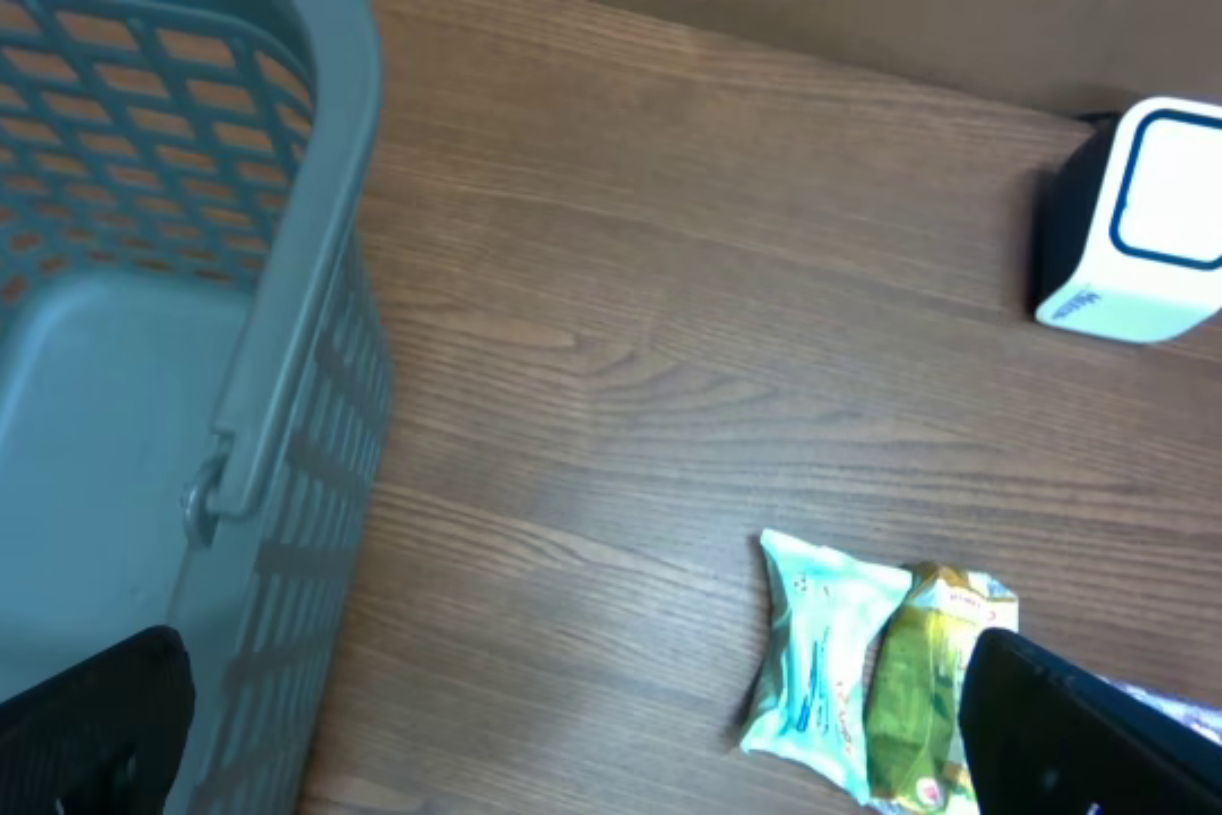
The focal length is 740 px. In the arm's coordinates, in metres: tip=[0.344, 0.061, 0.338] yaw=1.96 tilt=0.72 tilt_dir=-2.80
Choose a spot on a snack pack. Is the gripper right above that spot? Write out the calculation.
Snack pack: at (840, 592)
Where the gripper would land: (537, 623)
Offset right in the image ≈ 0.171 m
Offset up in the image ≈ 0.019 m
Image right, in the arm's axes = (cos(yaw), sin(yaw)) = (cos(1.96), sin(1.96)) = (-0.379, 0.925)
Image up, in the arm's axes = (-sin(yaw), cos(yaw)) = (-0.925, -0.379)
Move = offset right × image right + offset up × image up = 0.171 × (-0.379, 0.925) + 0.019 × (-0.925, -0.379) = (-0.082, 0.151) m
Target = tip + move = (0.344, 0.061) + (-0.082, 0.151) = (0.262, 0.212) m
Distance to move = √((-0.082)² + 0.151²) = 0.172 m
Lined up (within 0.02 m)? 0.172 ≥ 0.02, so no
